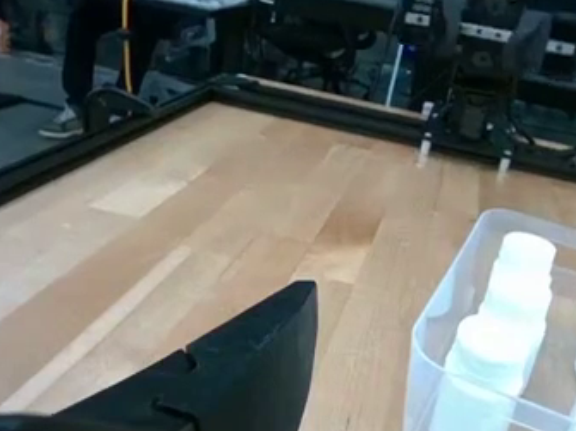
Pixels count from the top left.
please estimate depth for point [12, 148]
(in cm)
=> Depth: 289.7 cm.
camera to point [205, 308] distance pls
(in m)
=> It's about 0.388 m away.
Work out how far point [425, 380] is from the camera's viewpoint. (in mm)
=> The camera is 247 mm from point [425, 380].
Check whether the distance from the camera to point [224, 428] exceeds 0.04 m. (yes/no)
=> Yes
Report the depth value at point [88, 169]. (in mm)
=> About 569 mm.
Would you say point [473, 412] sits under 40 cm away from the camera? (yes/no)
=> Yes
